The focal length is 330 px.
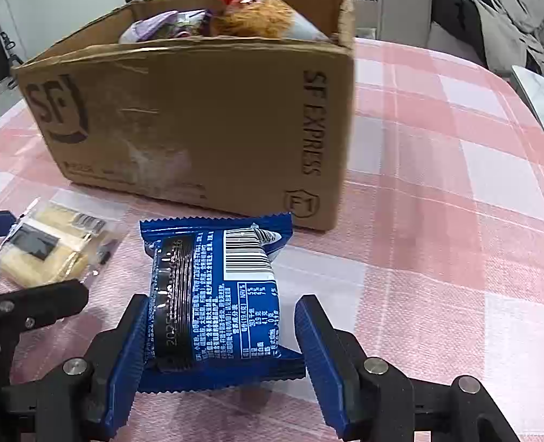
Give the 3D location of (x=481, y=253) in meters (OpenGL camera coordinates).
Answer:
(0.144, -0.021, -0.193)

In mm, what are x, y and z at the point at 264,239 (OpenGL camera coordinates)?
(-3, -9, -153)

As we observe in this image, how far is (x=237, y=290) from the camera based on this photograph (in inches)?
4.63

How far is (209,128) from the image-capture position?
162 mm

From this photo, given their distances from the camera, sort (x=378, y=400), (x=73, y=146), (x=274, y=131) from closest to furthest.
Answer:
(x=378, y=400)
(x=274, y=131)
(x=73, y=146)

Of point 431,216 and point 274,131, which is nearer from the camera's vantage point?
point 274,131

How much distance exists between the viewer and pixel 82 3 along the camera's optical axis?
1577 mm

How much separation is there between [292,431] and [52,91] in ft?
0.769

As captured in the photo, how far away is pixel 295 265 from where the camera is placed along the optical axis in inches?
7.45

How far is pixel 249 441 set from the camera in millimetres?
124

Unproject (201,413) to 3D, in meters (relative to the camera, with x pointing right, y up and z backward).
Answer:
(-0.030, -0.090, -0.132)

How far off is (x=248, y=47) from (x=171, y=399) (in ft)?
0.536

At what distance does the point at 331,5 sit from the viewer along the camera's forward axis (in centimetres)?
24.0

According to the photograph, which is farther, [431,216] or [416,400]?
[431,216]

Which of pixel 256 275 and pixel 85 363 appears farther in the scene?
pixel 256 275

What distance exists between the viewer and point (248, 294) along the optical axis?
0.383 ft

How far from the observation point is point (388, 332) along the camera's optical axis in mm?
161

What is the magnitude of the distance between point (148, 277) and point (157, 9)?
0.868 ft

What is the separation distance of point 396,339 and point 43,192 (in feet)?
0.937

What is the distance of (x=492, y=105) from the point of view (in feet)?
1.102

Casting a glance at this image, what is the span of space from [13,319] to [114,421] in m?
0.092

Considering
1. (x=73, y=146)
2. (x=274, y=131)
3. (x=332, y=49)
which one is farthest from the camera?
(x=73, y=146)

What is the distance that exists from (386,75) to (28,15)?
2827 mm
